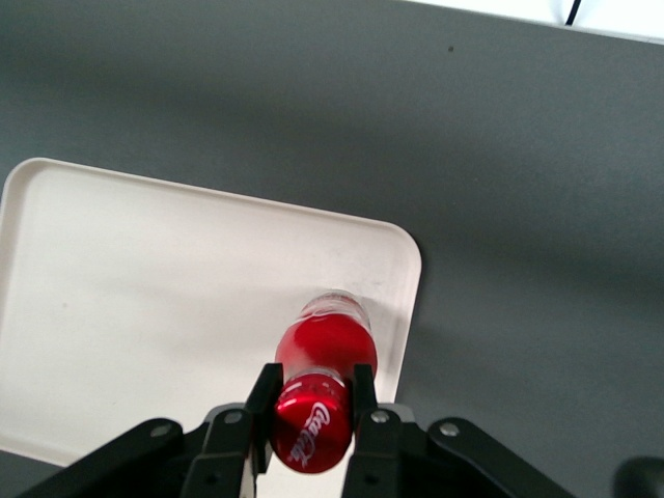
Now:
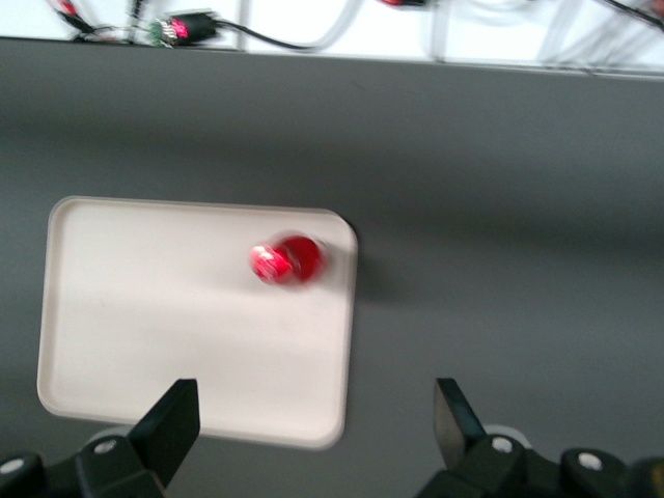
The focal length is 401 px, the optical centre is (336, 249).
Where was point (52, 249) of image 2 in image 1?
[4, 224]
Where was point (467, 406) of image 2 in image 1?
on the gripper
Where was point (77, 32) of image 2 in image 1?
out of view
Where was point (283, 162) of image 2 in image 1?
[341, 151]
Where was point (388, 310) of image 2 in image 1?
[458, 380]
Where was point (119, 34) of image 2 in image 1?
out of view
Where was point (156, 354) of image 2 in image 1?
[127, 389]
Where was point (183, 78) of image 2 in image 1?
[215, 13]
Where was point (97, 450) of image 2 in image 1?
on the gripper
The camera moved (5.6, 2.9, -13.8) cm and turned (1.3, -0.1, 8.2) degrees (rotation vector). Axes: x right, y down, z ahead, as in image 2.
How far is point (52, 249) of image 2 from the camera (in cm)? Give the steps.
In image 1: (4, 224)
Lens distortion: small
With the camera's turn undone = (4, 224) rotated by (-1.3, 0.1, -8.2) degrees = (6, 281)
Disparity in x = 6 - 52 = -46 px
Pixels from centre = 6 - 336 = -330 px
Depth = (focal length * move right - pixels from centre * move ahead) / disparity = (401 * 5.6 - (-330) * (-13.8)) / (-46) = (2245.6 - 4554) / (-46) = -2308.4 / (-46) = 50.2 cm
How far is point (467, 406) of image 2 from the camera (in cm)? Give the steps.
In image 1: it moves with the camera, so can't triangulate
Depth by eye ~ 11.6 cm
